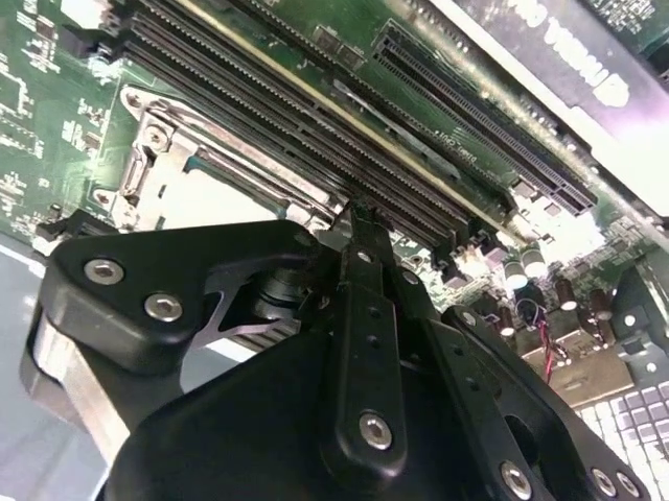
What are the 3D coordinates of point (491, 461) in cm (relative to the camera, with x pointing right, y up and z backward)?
(2.5, -3.4, -6.5)

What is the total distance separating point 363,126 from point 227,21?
0.051m

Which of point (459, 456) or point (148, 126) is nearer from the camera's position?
point (459, 456)

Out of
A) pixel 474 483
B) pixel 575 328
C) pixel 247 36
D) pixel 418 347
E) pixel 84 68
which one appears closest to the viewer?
pixel 474 483

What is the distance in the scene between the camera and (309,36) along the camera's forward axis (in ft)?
0.404

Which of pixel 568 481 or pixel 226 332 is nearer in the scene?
pixel 568 481

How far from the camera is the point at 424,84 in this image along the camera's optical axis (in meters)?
0.118

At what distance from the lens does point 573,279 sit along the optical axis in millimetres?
173

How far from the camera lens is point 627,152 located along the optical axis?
0.062 meters

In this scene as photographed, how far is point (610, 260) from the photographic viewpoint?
0.536 ft

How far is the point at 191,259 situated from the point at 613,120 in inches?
3.02

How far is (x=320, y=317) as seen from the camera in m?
0.103

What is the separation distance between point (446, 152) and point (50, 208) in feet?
0.580

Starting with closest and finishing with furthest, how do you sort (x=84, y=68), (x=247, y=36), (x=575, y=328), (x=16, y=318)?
1. (x=247, y=36)
2. (x=84, y=68)
3. (x=575, y=328)
4. (x=16, y=318)

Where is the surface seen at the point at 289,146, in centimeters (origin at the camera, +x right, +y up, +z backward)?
(-1.5, 3.6, -14.8)

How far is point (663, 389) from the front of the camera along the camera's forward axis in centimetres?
15.0

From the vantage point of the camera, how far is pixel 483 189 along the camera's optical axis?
0.487 ft

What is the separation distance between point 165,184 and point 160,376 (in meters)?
0.109

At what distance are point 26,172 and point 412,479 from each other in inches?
7.78

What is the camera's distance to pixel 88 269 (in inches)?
2.74

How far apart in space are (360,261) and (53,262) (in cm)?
7.1

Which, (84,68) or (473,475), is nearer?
(473,475)

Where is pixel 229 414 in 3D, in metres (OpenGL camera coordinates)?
(-0.015, -0.025, -0.062)
